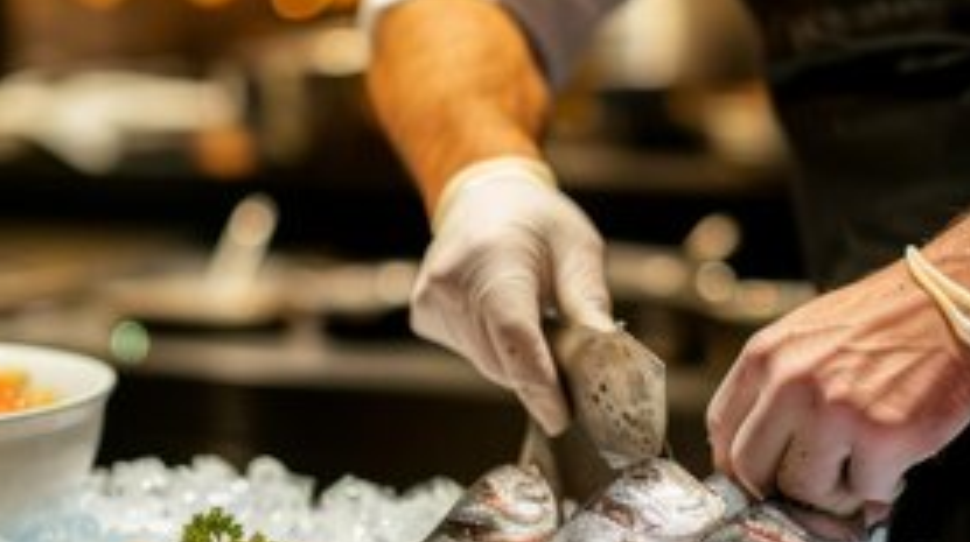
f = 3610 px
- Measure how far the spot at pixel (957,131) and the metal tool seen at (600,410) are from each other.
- 44 cm
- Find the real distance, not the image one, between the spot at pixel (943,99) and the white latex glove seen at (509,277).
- 35 cm
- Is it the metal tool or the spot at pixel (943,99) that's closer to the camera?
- the metal tool
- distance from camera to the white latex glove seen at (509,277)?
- 179 cm
